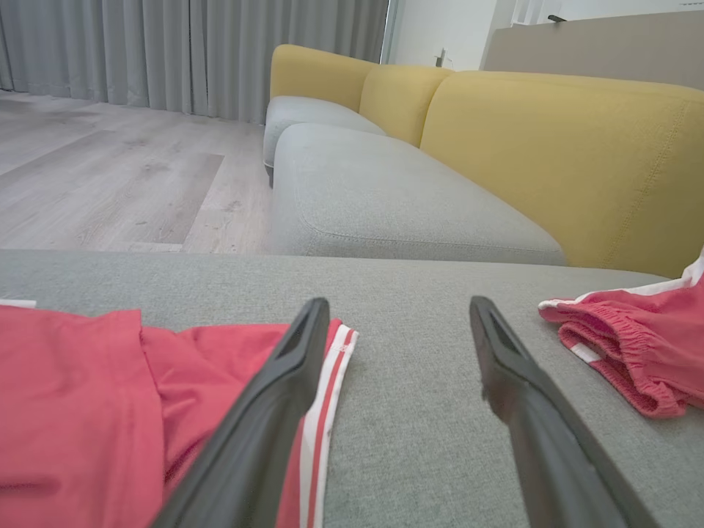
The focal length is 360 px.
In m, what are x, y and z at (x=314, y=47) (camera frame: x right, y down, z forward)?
(-0.308, -1.859, 3.180)

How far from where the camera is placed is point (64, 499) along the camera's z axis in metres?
0.109

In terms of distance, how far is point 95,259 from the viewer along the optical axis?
34.5cm

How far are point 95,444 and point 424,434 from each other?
148 millimetres

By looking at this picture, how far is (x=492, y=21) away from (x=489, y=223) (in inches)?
56.67

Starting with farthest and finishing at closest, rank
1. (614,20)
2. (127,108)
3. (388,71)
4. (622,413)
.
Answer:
(127,108)
(388,71)
(614,20)
(622,413)

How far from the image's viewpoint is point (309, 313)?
9.6cm

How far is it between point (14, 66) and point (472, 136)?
11.571 ft

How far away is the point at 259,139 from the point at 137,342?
271.3 cm

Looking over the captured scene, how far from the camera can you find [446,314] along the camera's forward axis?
11.88 inches

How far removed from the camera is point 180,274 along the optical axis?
0.326 metres

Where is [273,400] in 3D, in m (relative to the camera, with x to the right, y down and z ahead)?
(-0.015, 0.027, 0.071)

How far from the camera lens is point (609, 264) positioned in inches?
26.05

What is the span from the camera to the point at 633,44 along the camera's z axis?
92.0 centimetres

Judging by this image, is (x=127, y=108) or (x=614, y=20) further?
(x=127, y=108)

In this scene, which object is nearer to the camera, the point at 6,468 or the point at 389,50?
the point at 6,468

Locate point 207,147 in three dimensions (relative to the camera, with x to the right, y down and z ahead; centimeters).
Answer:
(-85.3, -69.6, 227.1)

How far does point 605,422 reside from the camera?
0.690ft

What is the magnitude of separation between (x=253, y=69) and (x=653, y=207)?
10.825ft

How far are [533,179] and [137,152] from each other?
75.16 inches

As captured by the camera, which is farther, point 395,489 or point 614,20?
point 614,20

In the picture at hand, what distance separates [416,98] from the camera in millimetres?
1611

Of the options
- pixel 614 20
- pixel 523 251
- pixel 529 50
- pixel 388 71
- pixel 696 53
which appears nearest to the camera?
pixel 523 251
